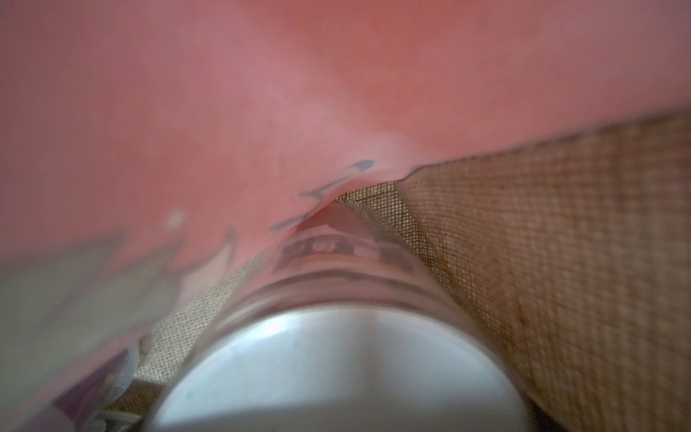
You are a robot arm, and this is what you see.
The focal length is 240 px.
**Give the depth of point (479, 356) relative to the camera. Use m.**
0.053 m

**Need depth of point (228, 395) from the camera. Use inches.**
2.1 in

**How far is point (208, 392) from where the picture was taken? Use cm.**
5.2 cm

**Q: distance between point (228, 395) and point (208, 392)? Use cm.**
0.5 cm

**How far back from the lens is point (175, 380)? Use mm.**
54 mm

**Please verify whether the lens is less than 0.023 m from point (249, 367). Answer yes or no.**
no

